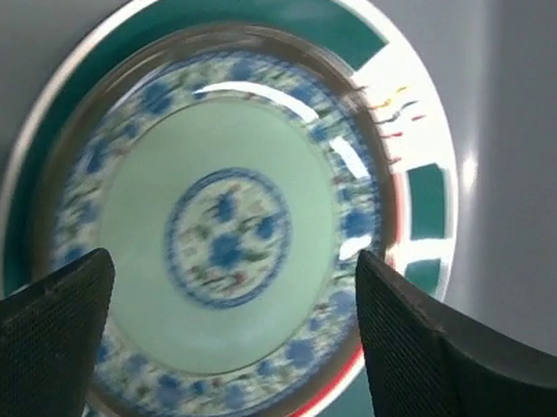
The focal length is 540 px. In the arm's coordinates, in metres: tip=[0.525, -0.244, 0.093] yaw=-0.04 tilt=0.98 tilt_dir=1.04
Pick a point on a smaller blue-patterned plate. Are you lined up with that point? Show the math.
Smaller blue-patterned plate: pixel (219, 163)
Where the gripper would land, going straight down: (152, 238)
Error right in the picture: about 0.025 m
Error up in the picture: about 0.026 m
Picture right, in the arm's axes = (cos(yaw), sin(yaw)) = (cos(-0.04), sin(-0.04)) = (0.999, -0.040)
Picture up, in the arm's axes = (-sin(yaw), cos(yaw)) = (0.040, 0.999)
Move = error right * picture right + error up * picture up = 0.025 * (0.999, -0.040) + 0.026 * (0.040, 0.999) = (0.026, 0.025) m
Target = tip + move = (0.525, -0.244) + (0.026, 0.025) = (0.551, -0.219) m
Distance to move = sqrt(0.026^2 + 0.025^2) = 0.036 m
Lined up (within 0.02 m)? 0.036 >= 0.02, so no
